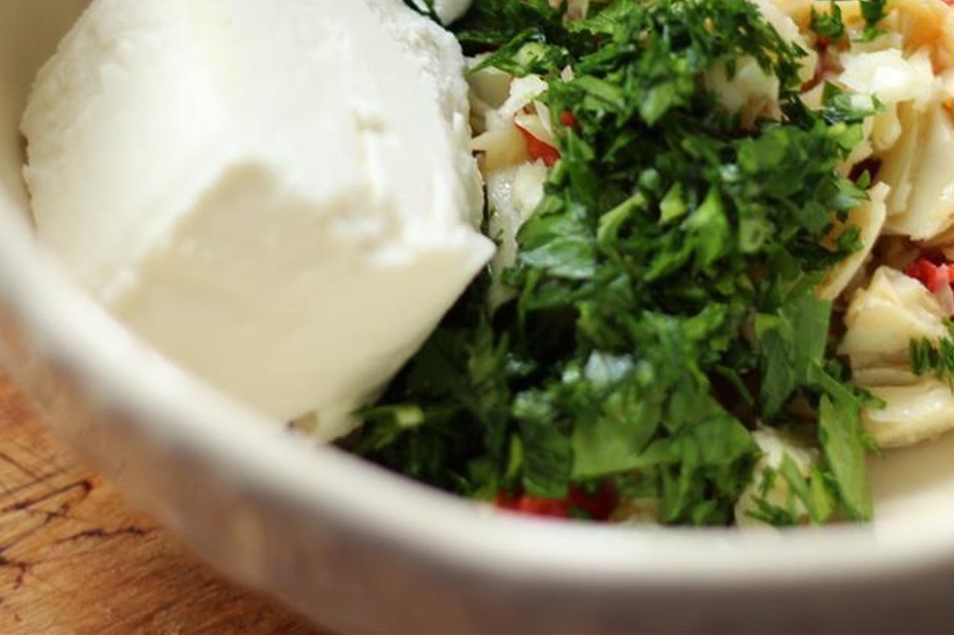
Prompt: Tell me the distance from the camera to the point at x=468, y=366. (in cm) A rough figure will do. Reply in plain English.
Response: The distance between the lens and the point at x=468, y=366 is 29 cm.

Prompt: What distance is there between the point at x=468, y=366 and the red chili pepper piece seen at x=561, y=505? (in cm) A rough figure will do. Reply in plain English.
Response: Measured in 3D, the distance from the point at x=468, y=366 to the red chili pepper piece seen at x=561, y=505 is 2 cm.

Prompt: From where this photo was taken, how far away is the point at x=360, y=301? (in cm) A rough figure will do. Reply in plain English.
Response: The point at x=360, y=301 sits 28 cm from the camera.

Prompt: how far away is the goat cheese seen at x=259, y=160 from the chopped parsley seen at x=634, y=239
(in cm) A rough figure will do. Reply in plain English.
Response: The Euclidean distance from the chopped parsley seen at x=634, y=239 to the goat cheese seen at x=259, y=160 measures 5 cm.

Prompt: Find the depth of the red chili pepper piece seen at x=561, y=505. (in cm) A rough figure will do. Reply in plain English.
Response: The red chili pepper piece seen at x=561, y=505 sits 29 cm from the camera.

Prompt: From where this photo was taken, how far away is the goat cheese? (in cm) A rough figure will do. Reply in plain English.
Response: The estimated depth of the goat cheese from the camera is 27 cm.

